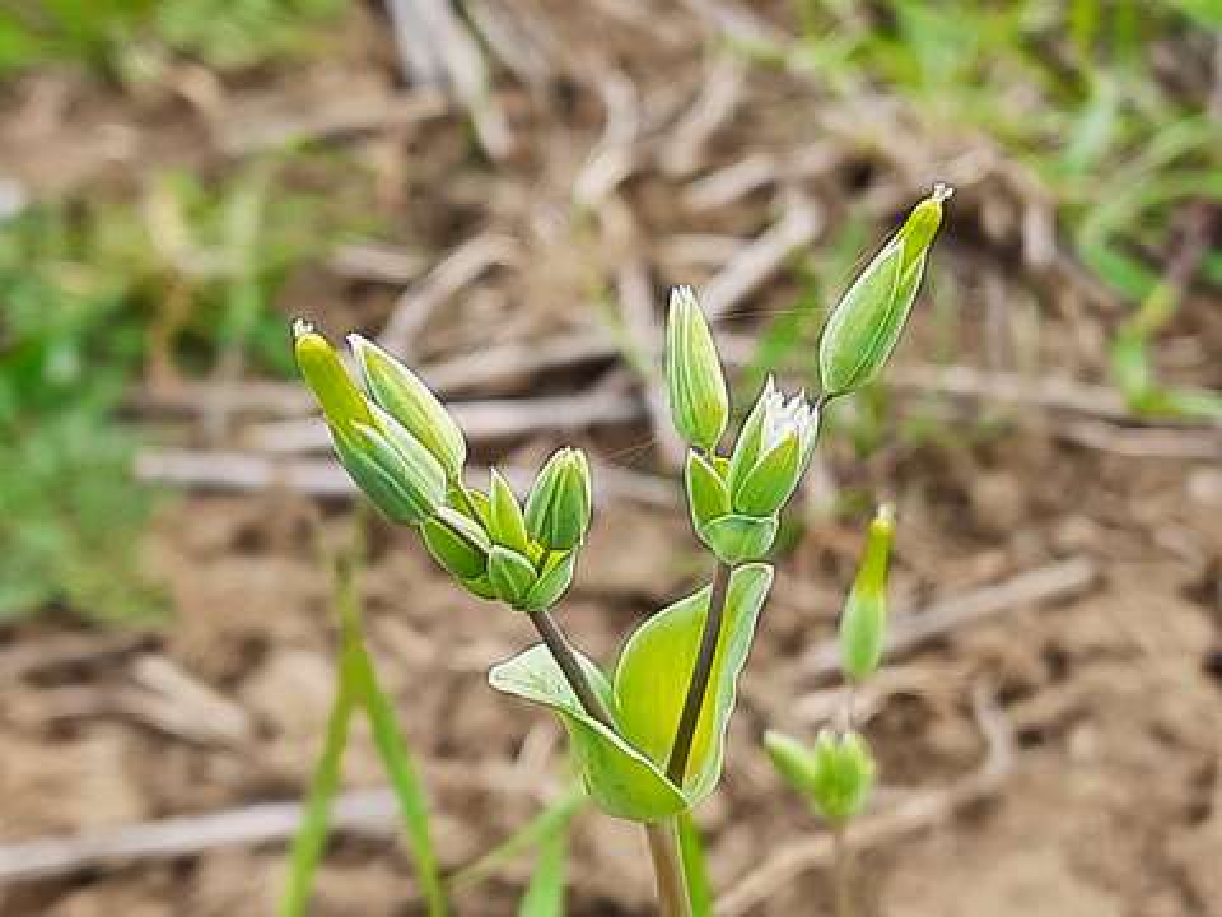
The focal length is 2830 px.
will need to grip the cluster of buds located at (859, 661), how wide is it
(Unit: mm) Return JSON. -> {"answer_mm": 8}
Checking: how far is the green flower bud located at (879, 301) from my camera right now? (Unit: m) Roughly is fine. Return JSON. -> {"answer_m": 0.17}
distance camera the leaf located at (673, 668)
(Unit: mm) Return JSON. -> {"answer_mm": 181}
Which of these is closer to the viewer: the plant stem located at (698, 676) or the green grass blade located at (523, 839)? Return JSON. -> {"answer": "plant stem"}
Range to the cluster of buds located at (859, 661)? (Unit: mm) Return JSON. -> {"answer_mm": 198}
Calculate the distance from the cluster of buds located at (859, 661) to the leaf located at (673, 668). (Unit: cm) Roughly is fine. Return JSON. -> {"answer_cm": 2}
